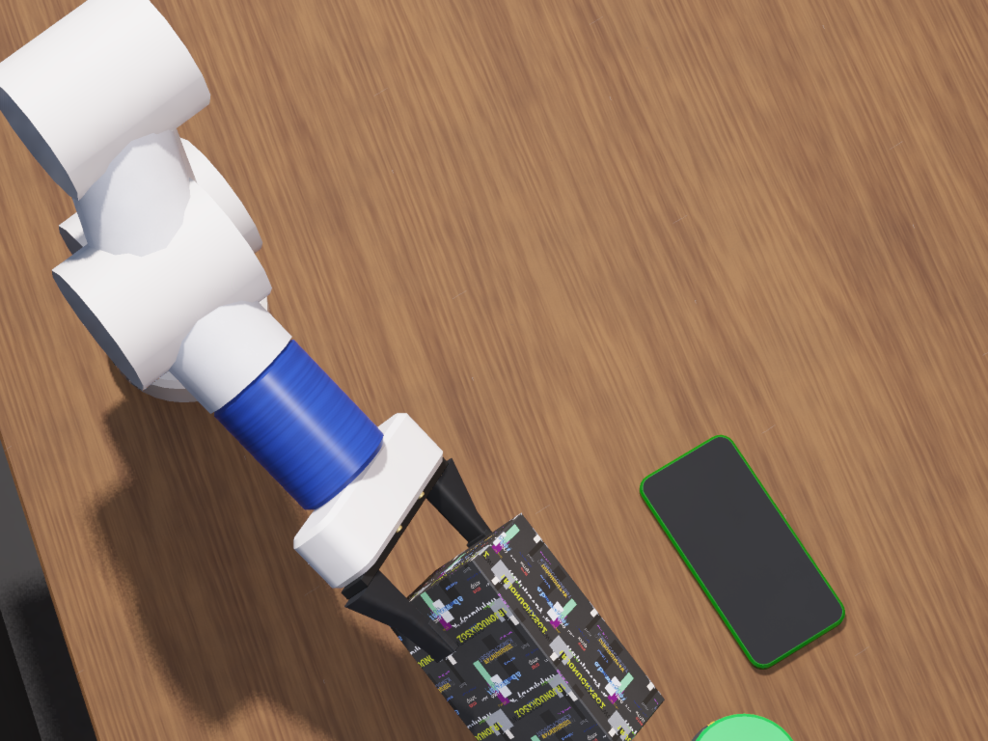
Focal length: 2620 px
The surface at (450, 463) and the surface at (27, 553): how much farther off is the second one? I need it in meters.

0.88 metres

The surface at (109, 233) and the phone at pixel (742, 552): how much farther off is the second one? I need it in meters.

0.24 metres

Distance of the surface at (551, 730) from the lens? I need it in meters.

1.46 metres

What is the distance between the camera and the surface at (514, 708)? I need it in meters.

1.47 metres

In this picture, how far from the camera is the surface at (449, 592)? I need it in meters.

1.45 metres

